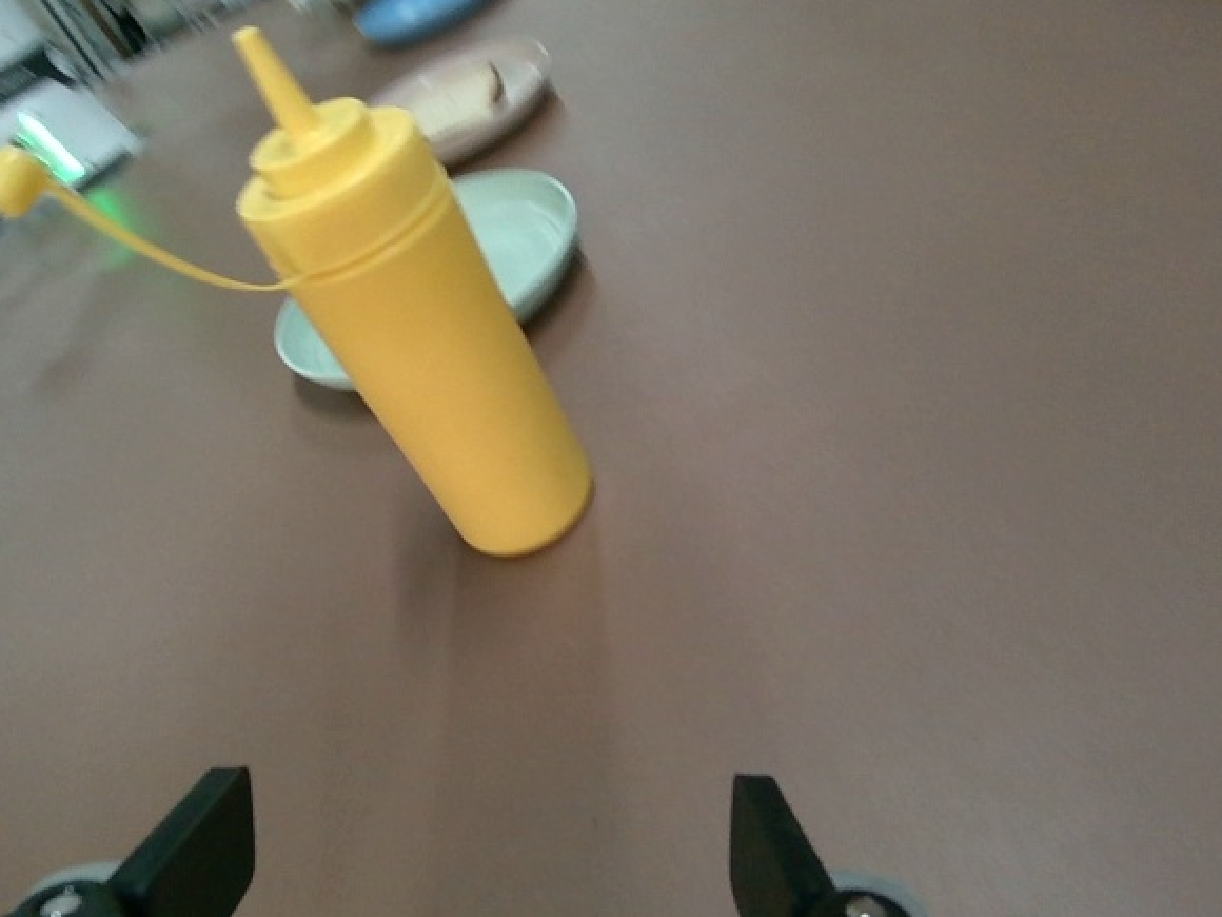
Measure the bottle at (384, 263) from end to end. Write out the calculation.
True size: about 19.9 cm
Edges: (244, 30), (551, 542)
Size in the image = sqrt((551 - 244)^2 + (542 - 30)^2) = 597 px
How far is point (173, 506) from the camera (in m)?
0.464
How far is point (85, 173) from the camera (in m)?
1.065
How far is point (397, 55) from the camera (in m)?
0.932
